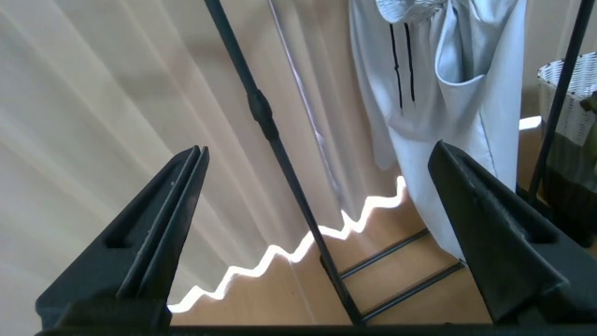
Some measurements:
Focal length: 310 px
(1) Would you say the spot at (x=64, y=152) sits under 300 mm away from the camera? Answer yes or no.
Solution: No.
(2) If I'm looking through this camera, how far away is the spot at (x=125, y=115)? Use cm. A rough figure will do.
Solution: Roughly 62 cm from the viewpoint.
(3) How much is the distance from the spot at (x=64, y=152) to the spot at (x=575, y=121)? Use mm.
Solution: Roughly 1210 mm.
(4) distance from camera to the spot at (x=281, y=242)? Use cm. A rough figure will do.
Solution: About 106 cm.
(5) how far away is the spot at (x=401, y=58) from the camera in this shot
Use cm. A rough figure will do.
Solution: About 58 cm from the camera.
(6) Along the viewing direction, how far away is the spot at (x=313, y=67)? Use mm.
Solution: Somewhere near 728 mm.
